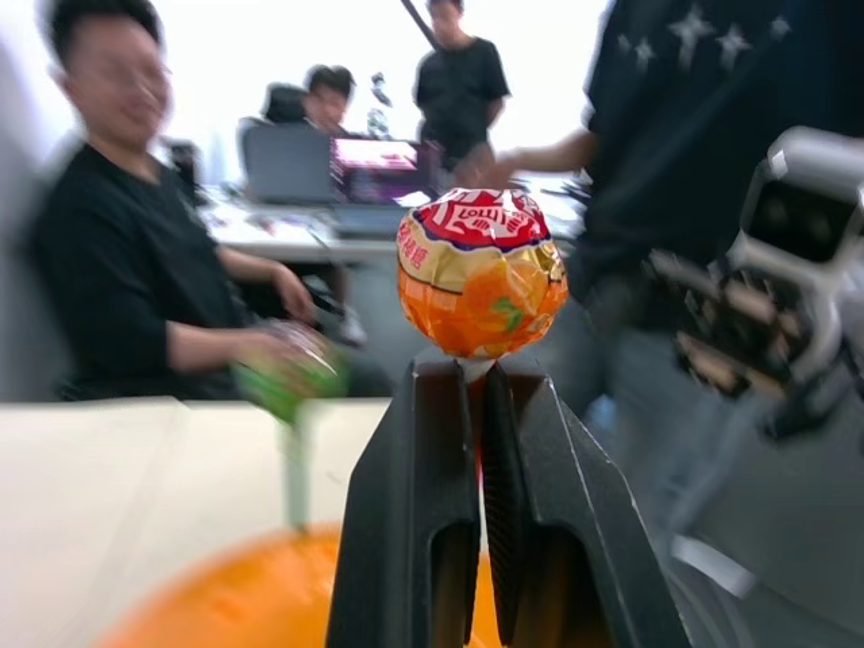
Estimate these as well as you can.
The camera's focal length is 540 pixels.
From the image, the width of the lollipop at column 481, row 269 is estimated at 2.6 centimetres.
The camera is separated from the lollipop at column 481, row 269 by 7.8 centimetres.
